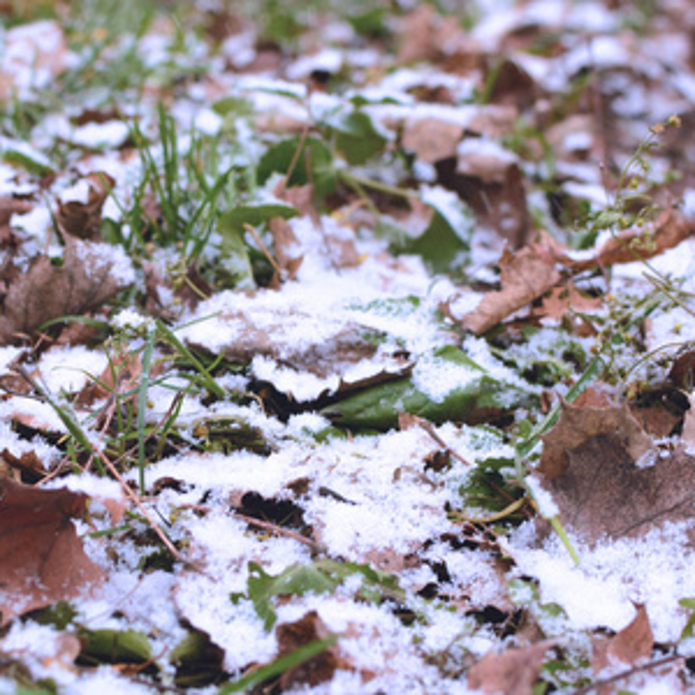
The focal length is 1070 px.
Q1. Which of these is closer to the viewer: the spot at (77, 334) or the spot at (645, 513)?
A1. the spot at (645, 513)

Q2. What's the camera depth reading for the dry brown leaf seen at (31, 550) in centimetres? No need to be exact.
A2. 40 centimeters

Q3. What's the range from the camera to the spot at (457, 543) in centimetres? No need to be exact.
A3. 44 centimeters

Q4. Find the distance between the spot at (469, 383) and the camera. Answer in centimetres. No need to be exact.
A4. 50 centimeters

